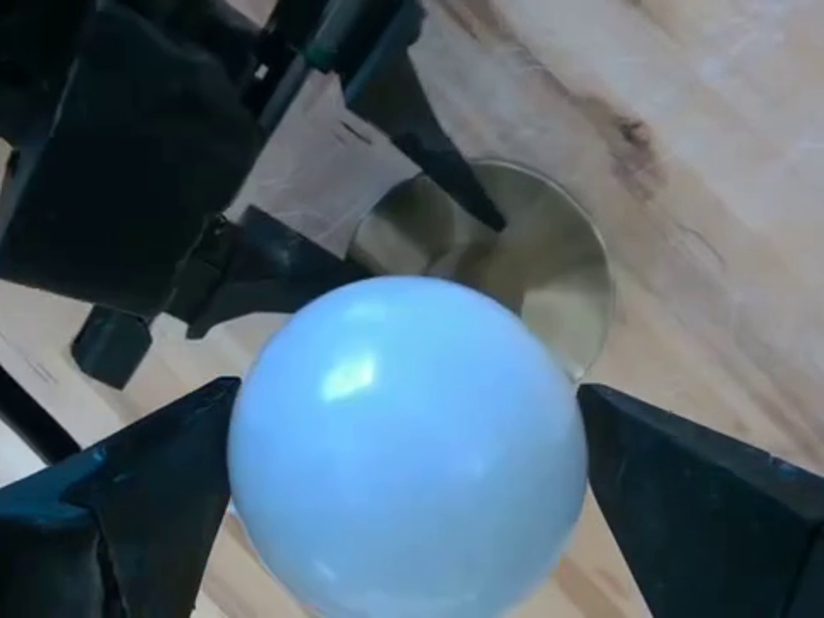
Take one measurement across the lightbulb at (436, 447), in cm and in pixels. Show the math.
Real size: about 5.9 cm
Edges: (229, 447), (584, 447)
Apparent size = 584 - 229 = 355 px
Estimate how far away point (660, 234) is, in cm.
19.8
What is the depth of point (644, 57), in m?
0.186
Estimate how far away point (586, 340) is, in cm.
21.0
